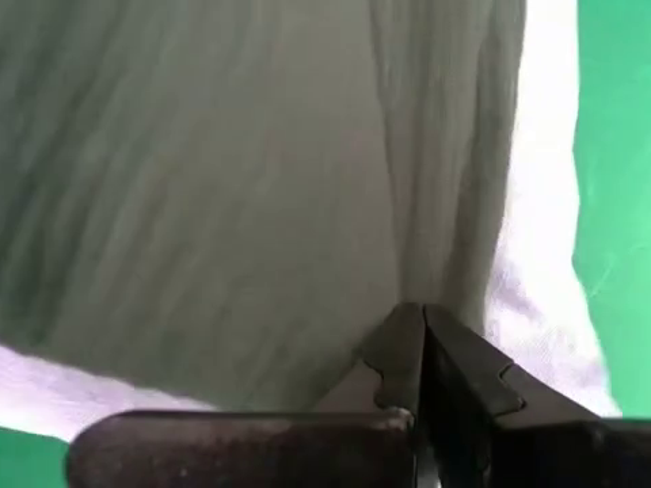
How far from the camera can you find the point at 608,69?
0.162 meters

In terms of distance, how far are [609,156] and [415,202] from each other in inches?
3.60

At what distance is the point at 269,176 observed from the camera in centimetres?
12.6

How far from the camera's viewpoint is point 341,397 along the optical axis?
6.2 centimetres

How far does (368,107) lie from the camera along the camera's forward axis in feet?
0.410

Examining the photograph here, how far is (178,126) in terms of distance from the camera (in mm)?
127

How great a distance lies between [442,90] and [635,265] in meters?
0.096

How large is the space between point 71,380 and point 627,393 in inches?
6.71

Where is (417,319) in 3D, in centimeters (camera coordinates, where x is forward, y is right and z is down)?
(9.2, 2.0, 1.6)

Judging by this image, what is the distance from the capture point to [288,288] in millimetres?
122

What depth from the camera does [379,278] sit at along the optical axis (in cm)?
11.9

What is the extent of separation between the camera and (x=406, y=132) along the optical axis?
4.85 inches

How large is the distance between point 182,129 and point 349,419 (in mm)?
111

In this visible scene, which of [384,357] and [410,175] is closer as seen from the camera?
[384,357]

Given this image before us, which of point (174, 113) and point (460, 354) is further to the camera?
point (174, 113)

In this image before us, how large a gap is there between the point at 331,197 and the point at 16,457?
133mm

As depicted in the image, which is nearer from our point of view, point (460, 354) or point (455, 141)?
point (460, 354)

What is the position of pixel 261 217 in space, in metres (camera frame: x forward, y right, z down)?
(0.125, -0.018, -0.007)

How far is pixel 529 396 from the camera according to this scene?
59 mm

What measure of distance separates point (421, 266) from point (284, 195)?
0.043m

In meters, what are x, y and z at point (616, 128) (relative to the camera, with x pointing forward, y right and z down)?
(0.158, 0.111, -0.044)
